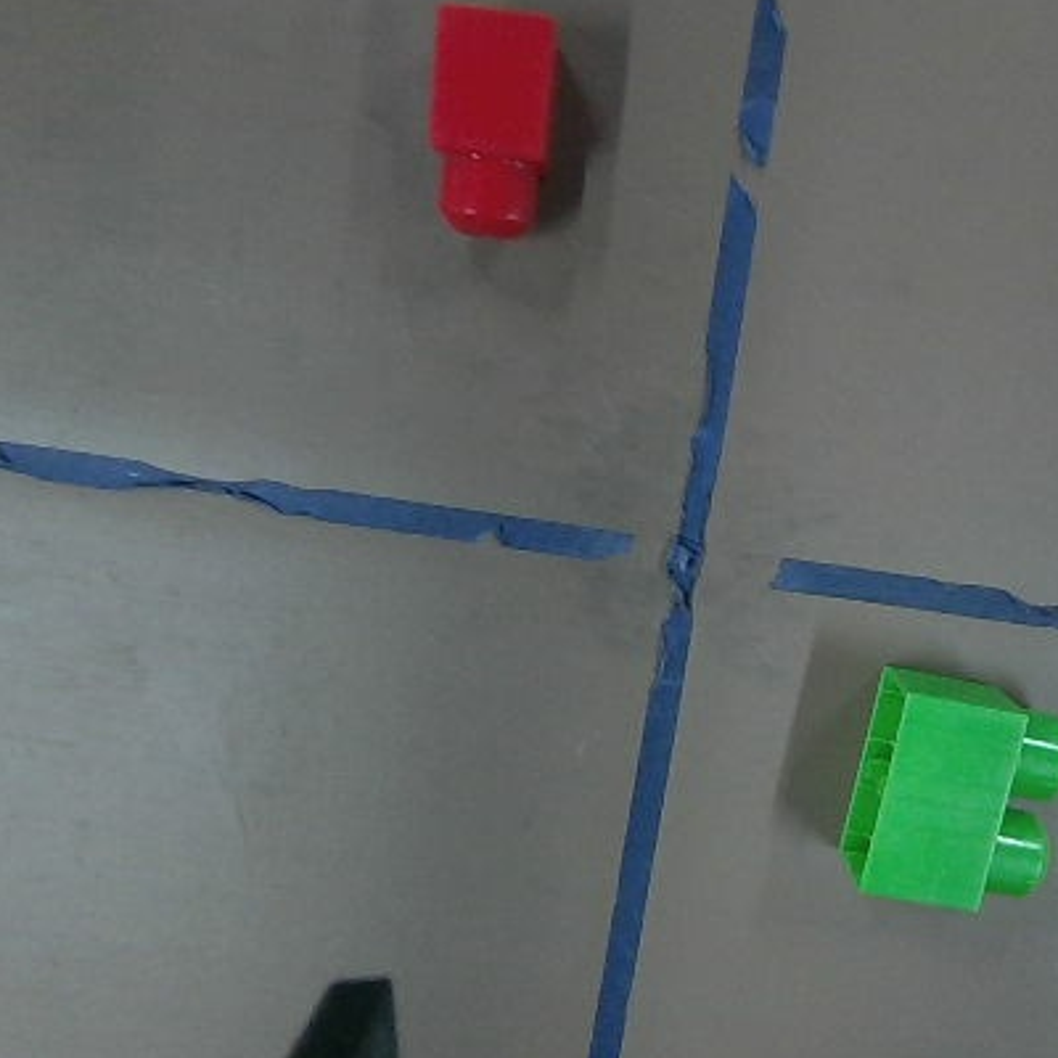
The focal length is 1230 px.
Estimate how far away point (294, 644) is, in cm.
37.9
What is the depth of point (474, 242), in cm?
36.2
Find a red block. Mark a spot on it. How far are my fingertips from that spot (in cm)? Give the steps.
Where the fingertips would meet: at (762, 1003), depth ≈ 16.0 cm
Red block: at (493, 83), depth ≈ 32.4 cm
Forward = object depth - fingertip depth = 32.4 - 16.0 = 16.4 cm
Right of the fingertips ≈ -5.9 cm
Down from the fingertips ≈ -18.4 cm
Distance = sqrt(forward^2 + right^2 + down^2) = sqrt(16.4^2 + (-5.9)^2 + (-18.4)^2) = 25.3 cm
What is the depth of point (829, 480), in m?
0.378
